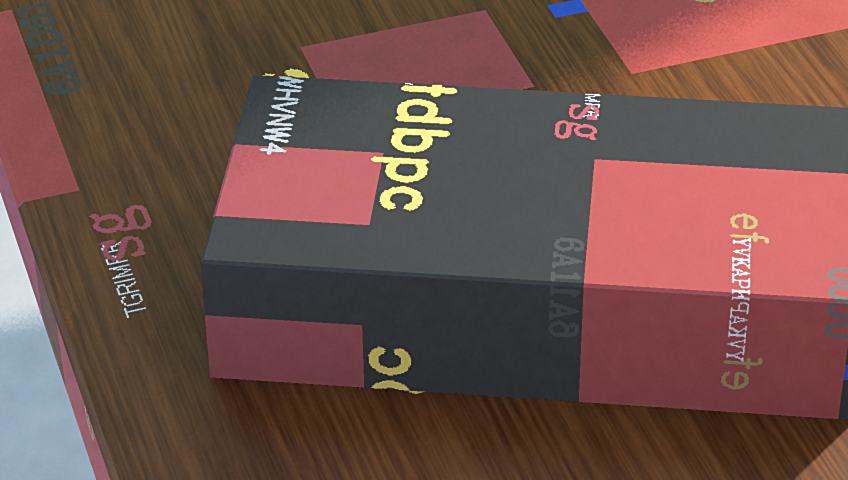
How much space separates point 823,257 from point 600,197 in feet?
0.208

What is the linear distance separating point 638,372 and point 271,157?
0.392 ft

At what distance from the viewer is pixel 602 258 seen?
25.67 inches

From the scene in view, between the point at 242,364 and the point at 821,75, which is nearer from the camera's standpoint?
the point at 242,364

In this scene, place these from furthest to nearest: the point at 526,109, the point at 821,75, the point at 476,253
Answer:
the point at 821,75 > the point at 526,109 > the point at 476,253

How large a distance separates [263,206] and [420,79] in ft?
0.436

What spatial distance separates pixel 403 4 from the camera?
82.2cm

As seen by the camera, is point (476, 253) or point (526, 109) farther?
point (526, 109)

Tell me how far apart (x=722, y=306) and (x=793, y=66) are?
0.563 feet

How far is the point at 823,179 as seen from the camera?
0.677m

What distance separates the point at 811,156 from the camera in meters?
0.686

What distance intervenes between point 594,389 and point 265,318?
0.091m

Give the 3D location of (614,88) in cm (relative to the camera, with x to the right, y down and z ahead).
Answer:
(6.1, -4.8, 78.4)

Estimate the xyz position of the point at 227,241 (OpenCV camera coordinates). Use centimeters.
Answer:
(-5.3, 0.0, 65.9)

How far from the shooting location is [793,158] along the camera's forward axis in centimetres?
68.5

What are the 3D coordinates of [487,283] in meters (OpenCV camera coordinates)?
(0.017, 0.011, 0.647)

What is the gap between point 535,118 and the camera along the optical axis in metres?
0.701

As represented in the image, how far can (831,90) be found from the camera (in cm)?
78.2

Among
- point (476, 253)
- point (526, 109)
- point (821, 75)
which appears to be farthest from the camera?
point (821, 75)

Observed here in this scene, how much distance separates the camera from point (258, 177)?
0.681 m

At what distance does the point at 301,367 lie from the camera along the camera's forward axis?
2.209ft

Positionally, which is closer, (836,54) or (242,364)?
(242,364)

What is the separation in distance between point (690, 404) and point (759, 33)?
0.184 m
